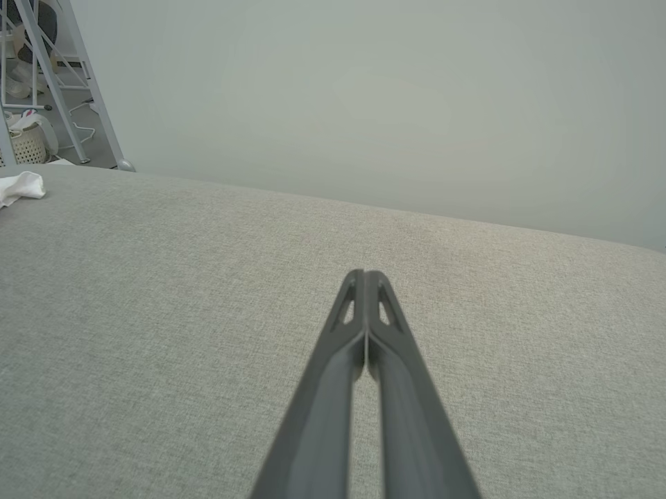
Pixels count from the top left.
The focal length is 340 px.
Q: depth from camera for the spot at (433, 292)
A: Maybe 29.8 cm.
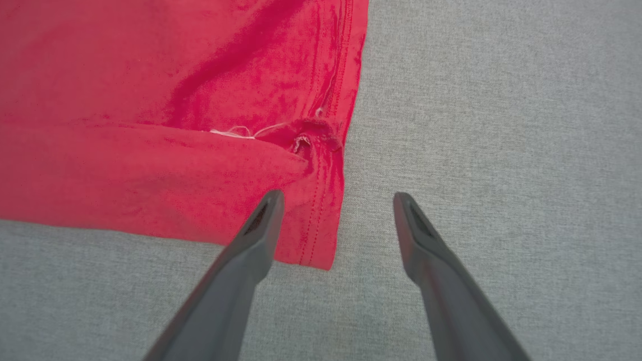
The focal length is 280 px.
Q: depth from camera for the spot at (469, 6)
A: Maybe 20.0 cm.
